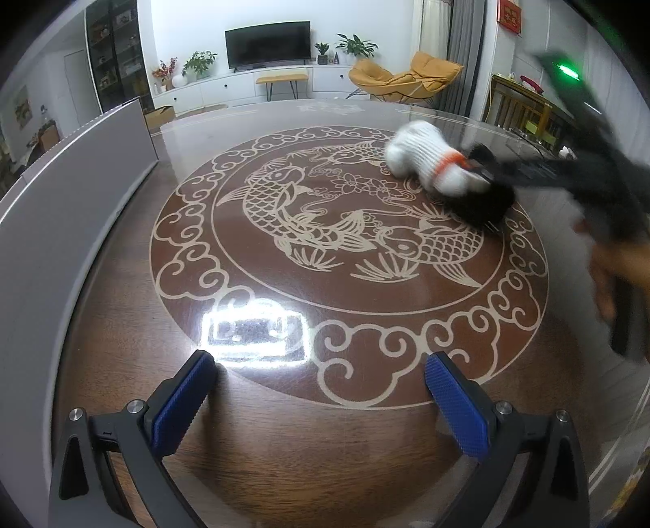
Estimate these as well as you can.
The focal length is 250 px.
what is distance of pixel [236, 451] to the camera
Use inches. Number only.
3.5
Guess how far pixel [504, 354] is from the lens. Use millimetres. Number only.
111
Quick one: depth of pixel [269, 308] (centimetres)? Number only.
13.3
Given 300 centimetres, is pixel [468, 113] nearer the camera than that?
Yes.
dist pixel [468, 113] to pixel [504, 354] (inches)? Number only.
102.0
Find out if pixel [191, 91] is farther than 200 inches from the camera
No.
